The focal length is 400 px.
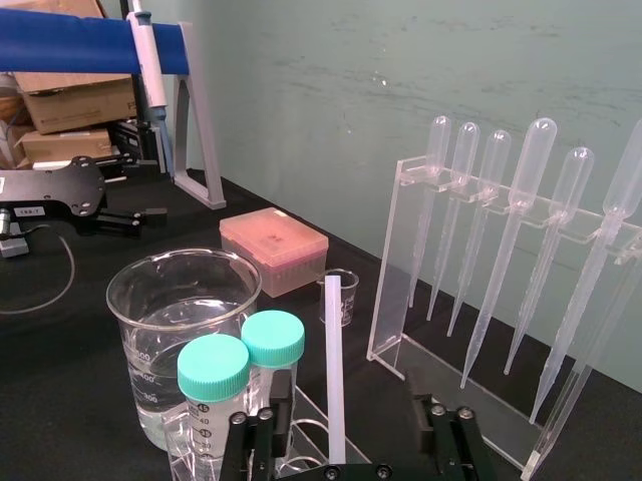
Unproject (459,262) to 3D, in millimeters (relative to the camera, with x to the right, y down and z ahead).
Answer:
(244, 27, 713)

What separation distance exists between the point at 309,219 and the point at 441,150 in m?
0.815

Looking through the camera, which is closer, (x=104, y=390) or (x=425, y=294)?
(x=104, y=390)

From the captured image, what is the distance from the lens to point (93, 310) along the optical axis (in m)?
0.410

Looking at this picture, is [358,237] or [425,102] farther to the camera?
[358,237]

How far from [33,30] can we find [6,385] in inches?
16.37

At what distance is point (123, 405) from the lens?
0.310 metres

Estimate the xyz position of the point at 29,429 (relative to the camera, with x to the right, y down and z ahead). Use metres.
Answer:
(-0.216, 0.134, 0.287)

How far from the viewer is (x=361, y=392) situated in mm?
339

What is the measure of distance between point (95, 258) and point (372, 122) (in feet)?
1.911

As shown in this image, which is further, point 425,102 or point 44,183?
point 425,102

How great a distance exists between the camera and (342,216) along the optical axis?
0.983 metres

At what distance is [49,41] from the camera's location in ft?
1.591

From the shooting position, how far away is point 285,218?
51.1 centimetres

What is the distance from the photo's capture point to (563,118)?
566 millimetres

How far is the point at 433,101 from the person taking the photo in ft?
2.336

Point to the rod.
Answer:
[333,362]

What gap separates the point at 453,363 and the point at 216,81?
119.3cm
